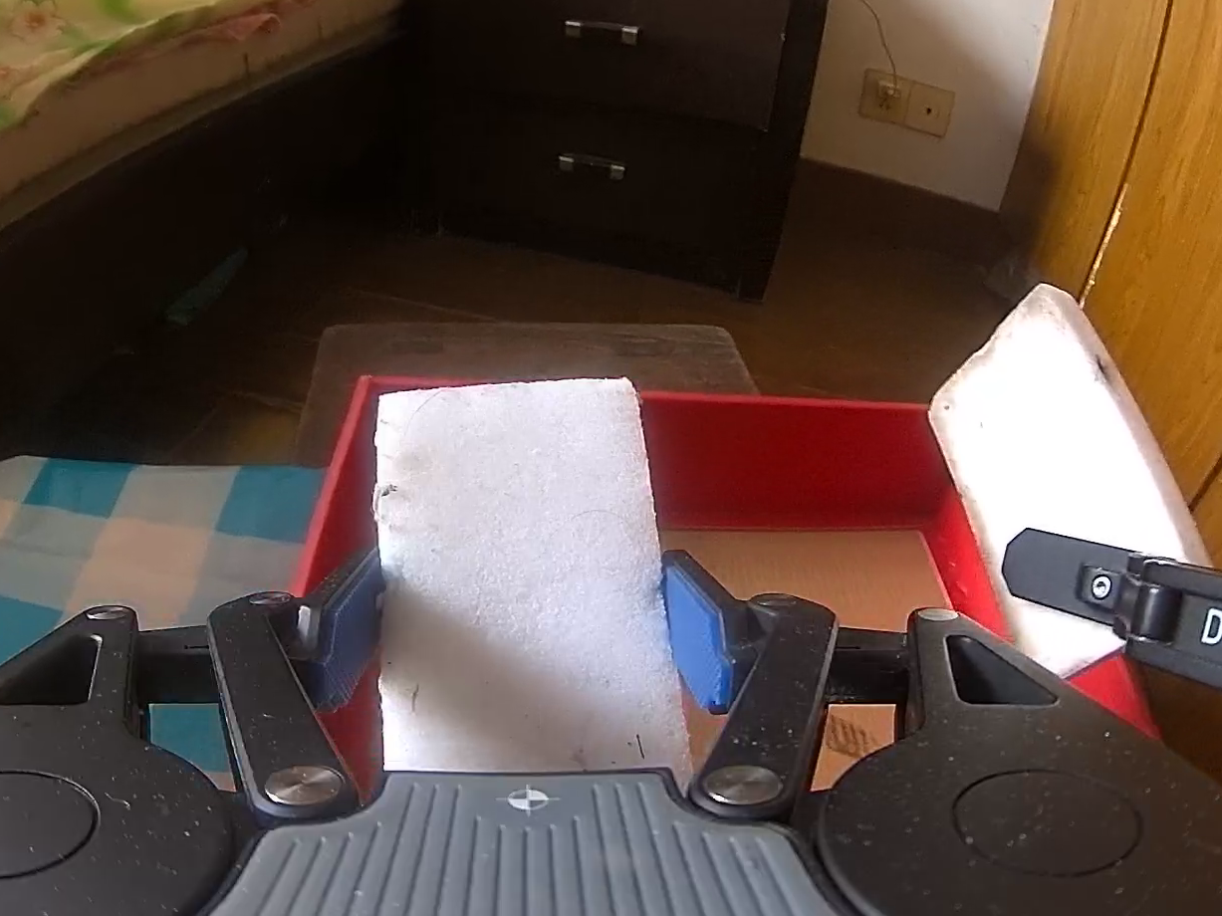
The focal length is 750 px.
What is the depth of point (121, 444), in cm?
70.7
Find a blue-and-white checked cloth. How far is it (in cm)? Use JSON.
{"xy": [61, 518], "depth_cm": 29.9}
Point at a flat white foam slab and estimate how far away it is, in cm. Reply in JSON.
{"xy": [519, 558], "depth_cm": 13.2}
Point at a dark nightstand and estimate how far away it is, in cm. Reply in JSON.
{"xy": [609, 90], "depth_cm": 88.9}
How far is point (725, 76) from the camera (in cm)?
83.3
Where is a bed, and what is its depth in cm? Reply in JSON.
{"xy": [31, 20], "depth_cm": 41.8}
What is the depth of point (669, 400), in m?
0.291
